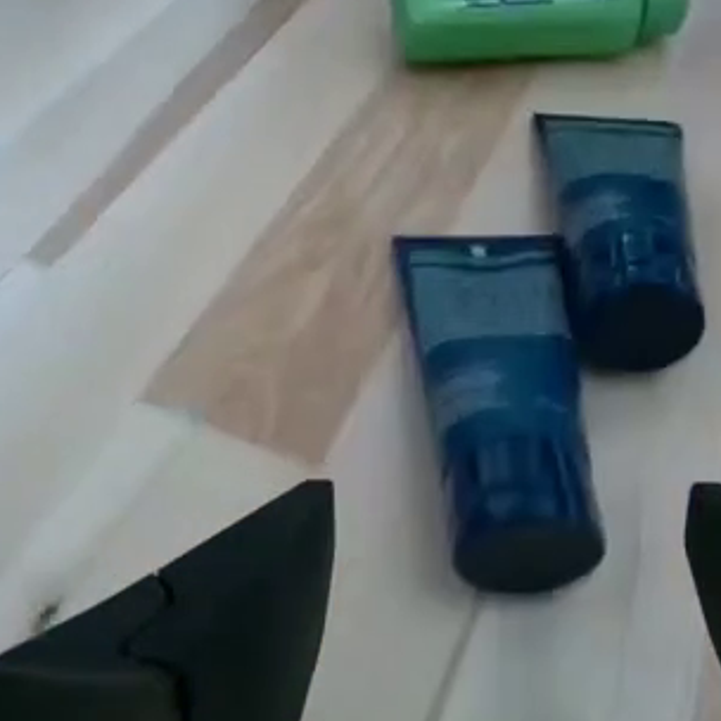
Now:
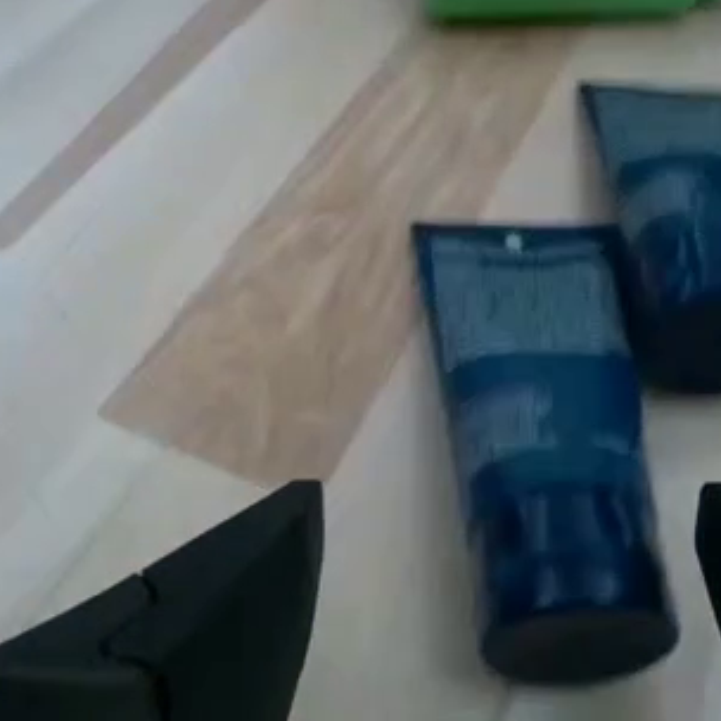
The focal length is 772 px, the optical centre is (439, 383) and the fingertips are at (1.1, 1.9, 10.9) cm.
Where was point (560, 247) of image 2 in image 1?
[516, 254]
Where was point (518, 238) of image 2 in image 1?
[481, 247]
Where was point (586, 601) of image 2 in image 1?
[531, 518]
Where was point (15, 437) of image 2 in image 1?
[67, 422]
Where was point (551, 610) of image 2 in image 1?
[503, 526]
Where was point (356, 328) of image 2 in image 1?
[349, 323]
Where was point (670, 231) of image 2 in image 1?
[603, 238]
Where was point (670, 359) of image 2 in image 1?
[603, 341]
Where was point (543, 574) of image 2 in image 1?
[499, 500]
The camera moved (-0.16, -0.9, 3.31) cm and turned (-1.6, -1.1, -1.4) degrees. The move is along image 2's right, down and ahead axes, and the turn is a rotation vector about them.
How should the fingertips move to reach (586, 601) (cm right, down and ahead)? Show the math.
Same point in image 1: (531, 518)
Lens distortion: small
Corrected for the turn = (531, 518) rotated by (1.6, 1.1, 1.4) degrees = (543, 499)
Disparity in y = 499 - 601 = -102 px
Pixels from centre = 499 - 383 = 116 px
Depth = (focal length * move down - pixels from centre * move ahead) / disparity = (772 * (-0.9) - 116 * 3.31) / (-102) = (-694.8 - 383.96) / (-102) = -1078.76 / (-102) = 10.6 cm
Right of the camera = (x - centre x) * depth / focal length = (586 - 439) * 10.6 / 772 = 2.0 cm
Down from the camera = (y - centre y) * depth / focal length = (601 - 383) * 10.6 / 772 = 3.0 cm
From the fingertips = (right, down, depth) - fingertips = (2.0, 3.0, 10.6) - (1.1, 1.9, 10.9) = (0.9, 1.1, -0.3) cm
If I closed now, would that point be between the fingertips? yes
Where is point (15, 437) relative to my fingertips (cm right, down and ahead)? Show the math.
Same point in image 1: (67, 422)
Lens distortion: small
Corrected for the turn = (67, 422) rotated by (1.6, 1.1, 1.4) degrees = (85, 391)
Disparity in x = 85 - 15 = 70 px
Pixels from centre = 85 - 439 = -354 px
Depth = (focal length * move right - pixels from centre * move ahead) / disparity = (772 * (-0.16) - (-354) * 3.31) / 70 = (-123.52 - (-1171.74)) / 70 = 1048.22 / 70 = 15.0 cm
Right of the camera = (x - centre x) * depth / focal length = (15 - 439) * 15.0 / 772 = -8.2 cm
Down from the camera = (y - centre y) * depth / focal length = (437 - 383) * 15.0 / 772 = 1.0 cm
From the fingertips = (right, down, depth) - fingertips = (-8.2, 1.0, 15.0) - (1.1, 1.9, 10.9) = (-9.3, -0.9, 4.1) cm
If I closed now, would that point be between the fingertips? no
